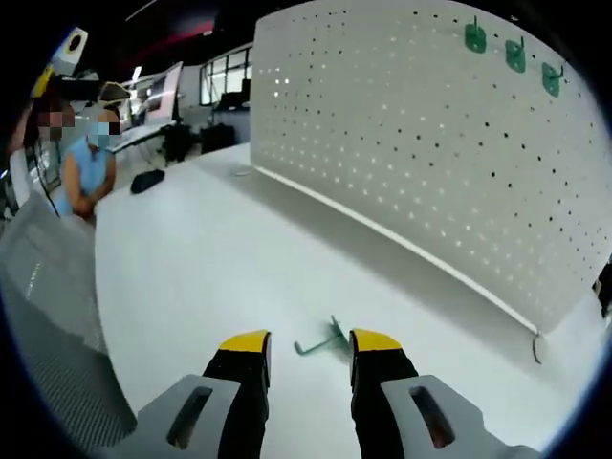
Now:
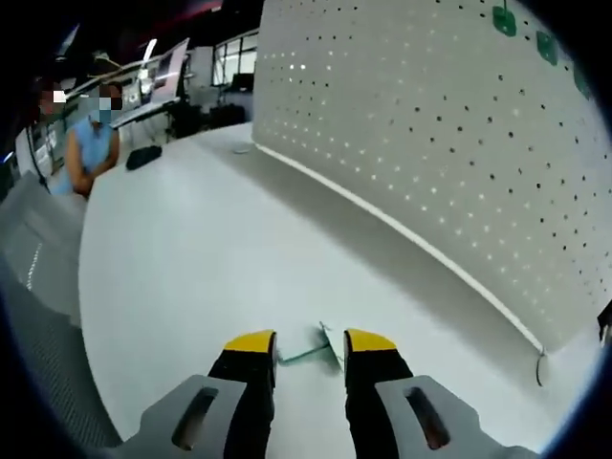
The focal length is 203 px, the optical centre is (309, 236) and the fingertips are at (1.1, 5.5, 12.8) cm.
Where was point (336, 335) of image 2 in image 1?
[345, 327]
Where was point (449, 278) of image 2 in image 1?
[440, 275]
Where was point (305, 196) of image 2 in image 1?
[305, 213]
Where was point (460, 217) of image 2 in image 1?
[443, 221]
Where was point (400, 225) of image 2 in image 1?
[390, 232]
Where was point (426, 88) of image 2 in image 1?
[406, 110]
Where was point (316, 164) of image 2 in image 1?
[312, 183]
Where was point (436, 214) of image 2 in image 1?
[422, 220]
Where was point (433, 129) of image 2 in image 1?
[414, 147]
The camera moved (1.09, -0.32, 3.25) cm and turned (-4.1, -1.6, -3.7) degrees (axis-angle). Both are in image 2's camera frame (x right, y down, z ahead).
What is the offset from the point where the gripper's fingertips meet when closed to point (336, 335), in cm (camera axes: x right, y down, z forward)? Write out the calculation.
In image 1: (345, 327)
Lens distortion: small
Corrected for the turn = (345, 327) rotated by (4.1, 1.6, 3.7) degrees = (344, 313)
Shift in y = 313 − 335 = -22 px
Pixels from centre = 313 − 236 = 77 px
Depth = (focal length × move down − pixels from centre × move ahead) / shift = (203 × (-0.32) − 77 × 3.25) / (-22) = (-64.96 − 250.25) / (-22) = -315.21 / (-22) = 14.3 cm
Right of the camera ≈ 2.1 cm
Down from the camera ≈ 7.6 cm
From the fingertips = (right, down, depth) − fingertips = (2.1, 7.6, 14.3) − (1.1, 5.5, 12.8) = (1.0, 2.1, 1.5) cm
Between the fingers? no
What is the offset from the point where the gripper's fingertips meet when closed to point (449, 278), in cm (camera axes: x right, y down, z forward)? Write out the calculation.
In image 1: (440, 275)
Lens distortion: too large to triangulate
Estimated depth ≈ 19.8 cm
Right of the camera ≈ 16.8 cm
Down from the camera ≈ 5.0 cm
From the fingertips = (right, down, depth) − fingertips = (16.8, 5.0, 19.8) − (1.1, 5.5, 12.8) = (15.7, -0.5, 7.0) cm
Between the fingers? no
